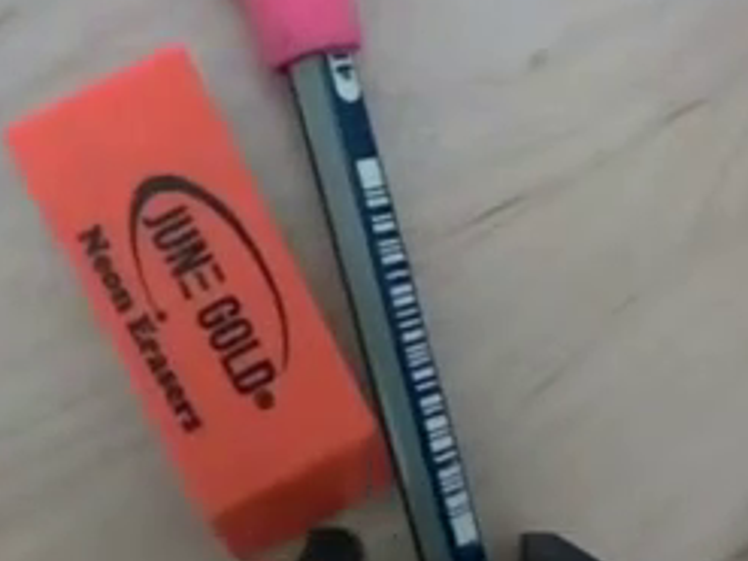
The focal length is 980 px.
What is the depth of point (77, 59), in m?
0.096
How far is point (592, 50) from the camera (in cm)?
10.2
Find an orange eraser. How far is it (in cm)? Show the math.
Pixel: (128, 156)
Edge pixels: (91, 86), (314, 523)
Size in the image = √((314 − 91)² + (523 − 86)²) = 491 px
True size ≈ 4.8 cm
Distance from the camera = focal length × true size / size in the image = 980 × 4.8 / 491 = 9.6 cm
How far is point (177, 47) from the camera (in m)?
0.091
